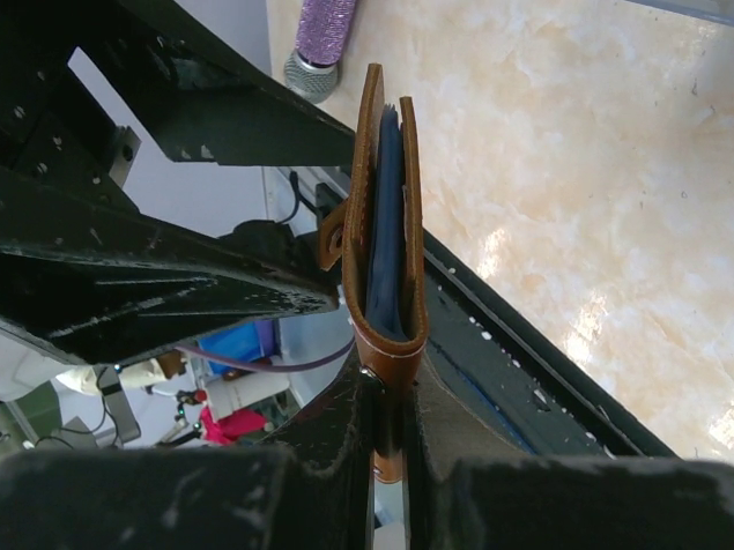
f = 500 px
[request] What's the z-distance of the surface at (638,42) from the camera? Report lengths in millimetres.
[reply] Roughly 219 mm
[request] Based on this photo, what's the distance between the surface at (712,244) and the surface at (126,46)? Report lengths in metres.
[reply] Roughly 0.243 m
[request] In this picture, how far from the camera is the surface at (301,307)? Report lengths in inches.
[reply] Roughly 6.1 in
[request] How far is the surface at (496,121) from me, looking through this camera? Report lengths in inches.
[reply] Roughly 12.4 in
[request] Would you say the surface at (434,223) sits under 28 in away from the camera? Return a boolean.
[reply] True
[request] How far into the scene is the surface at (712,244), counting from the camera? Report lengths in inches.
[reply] Roughly 8.5 in
